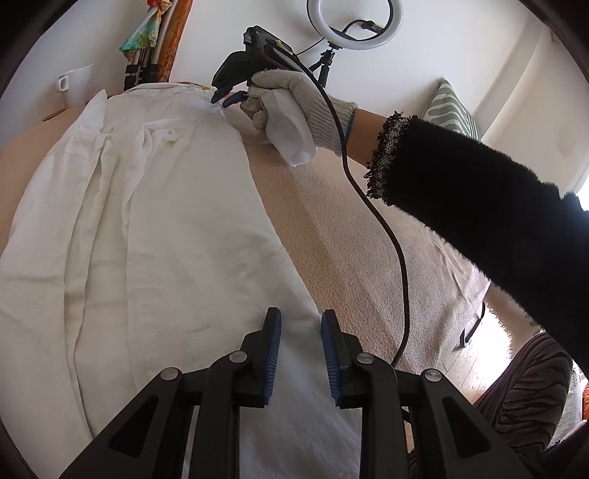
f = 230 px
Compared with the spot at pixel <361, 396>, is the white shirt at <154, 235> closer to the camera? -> No.
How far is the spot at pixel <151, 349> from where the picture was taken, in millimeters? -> ~92 millimeters.
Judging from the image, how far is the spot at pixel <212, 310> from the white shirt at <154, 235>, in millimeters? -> ~70 millimeters.
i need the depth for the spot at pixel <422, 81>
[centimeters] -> ~59.1 centimeters.
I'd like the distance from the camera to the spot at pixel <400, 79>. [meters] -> ~0.569 meters.
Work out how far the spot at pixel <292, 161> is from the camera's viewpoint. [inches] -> ~9.4 inches.
